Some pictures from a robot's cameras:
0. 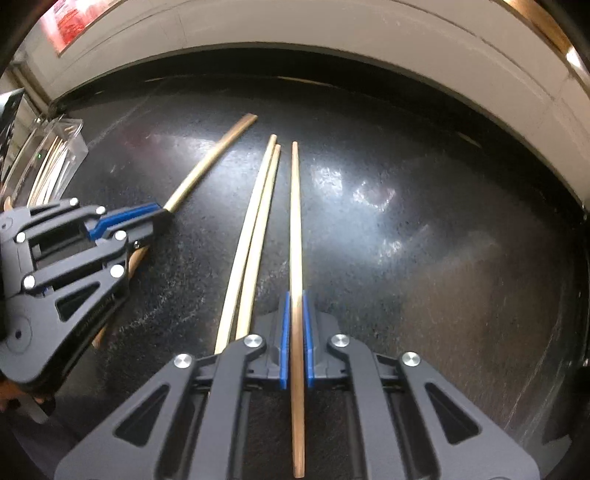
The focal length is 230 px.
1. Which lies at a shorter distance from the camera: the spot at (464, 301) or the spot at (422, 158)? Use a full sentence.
Between the spot at (464, 301) and the spot at (422, 158), the lens is nearest to the spot at (464, 301).
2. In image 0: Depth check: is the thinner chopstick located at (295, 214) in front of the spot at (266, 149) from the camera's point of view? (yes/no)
yes
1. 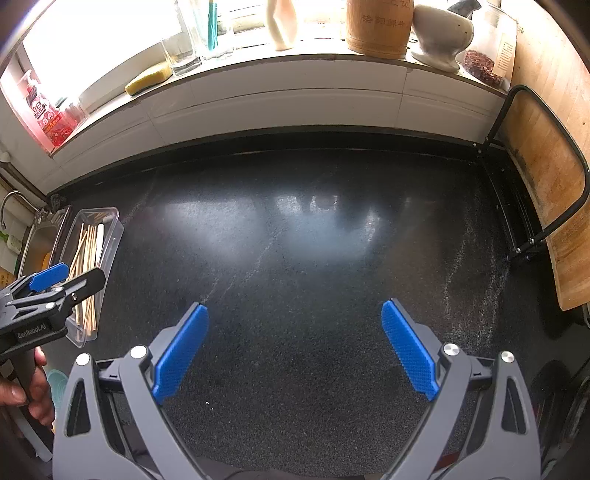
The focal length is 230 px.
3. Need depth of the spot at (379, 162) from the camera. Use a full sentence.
In this image, the depth of the spot at (379, 162) is roughly 35.6 centimeters.
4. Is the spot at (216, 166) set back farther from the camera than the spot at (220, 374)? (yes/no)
yes
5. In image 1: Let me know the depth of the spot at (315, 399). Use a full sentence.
The spot at (315, 399) has a depth from the camera of 22.3 centimeters.
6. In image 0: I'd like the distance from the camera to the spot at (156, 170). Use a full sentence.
The camera depth at the spot at (156, 170) is 17.8 centimeters.
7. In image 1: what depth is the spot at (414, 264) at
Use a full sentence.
The spot at (414, 264) appears at a camera distance of 27.8 centimeters.
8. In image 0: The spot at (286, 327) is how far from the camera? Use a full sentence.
Seen from the camera, the spot at (286, 327) lies at a depth of 9.2 centimeters.
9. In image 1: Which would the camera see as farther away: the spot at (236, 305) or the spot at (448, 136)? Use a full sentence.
Of the spot at (236, 305) and the spot at (448, 136), the one with the larger depth is the spot at (448, 136).
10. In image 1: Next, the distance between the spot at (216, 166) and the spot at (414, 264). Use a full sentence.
The distance separating the spot at (216, 166) and the spot at (414, 264) is roughly 37.1 centimeters.
